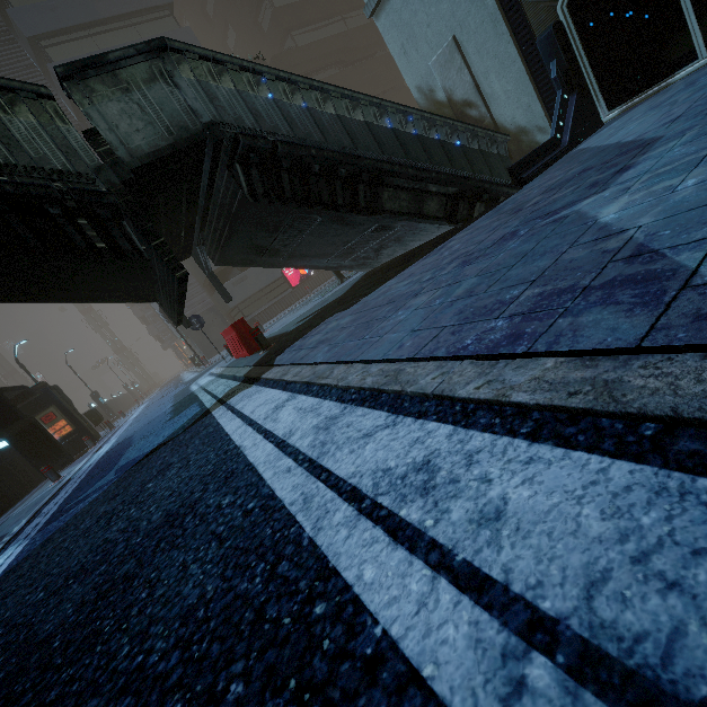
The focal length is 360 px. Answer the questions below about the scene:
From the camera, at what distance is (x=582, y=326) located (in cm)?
145

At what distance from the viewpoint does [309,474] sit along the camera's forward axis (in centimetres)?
183

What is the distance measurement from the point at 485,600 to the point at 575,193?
406cm

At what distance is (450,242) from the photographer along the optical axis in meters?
5.80

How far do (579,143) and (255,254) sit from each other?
7225 millimetres

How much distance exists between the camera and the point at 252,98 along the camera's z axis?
4.97m

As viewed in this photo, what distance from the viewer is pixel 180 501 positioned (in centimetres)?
263

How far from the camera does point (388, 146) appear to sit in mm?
5966

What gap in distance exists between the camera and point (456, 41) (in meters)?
9.34

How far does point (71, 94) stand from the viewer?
4058mm

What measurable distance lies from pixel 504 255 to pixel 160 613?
3306 mm

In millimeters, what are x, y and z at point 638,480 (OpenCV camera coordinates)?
(691, 309, 874)

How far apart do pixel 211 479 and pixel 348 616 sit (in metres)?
1.97

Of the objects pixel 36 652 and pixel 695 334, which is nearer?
pixel 695 334

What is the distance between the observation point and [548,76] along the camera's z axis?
27.7 feet

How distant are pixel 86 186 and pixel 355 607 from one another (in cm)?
495

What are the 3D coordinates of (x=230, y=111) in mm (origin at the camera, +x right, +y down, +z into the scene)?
(-1658, -3271, 4864)

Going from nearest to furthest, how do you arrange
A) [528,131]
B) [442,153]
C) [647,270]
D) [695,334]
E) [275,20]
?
[695,334] < [647,270] < [442,153] < [528,131] < [275,20]

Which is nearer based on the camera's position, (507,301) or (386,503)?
(386,503)

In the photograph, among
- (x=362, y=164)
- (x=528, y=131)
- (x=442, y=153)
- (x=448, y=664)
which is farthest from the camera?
(x=528, y=131)

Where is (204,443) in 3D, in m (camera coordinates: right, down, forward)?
(-1.57, 0.95, 3.80)

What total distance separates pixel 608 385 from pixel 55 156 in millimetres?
5513
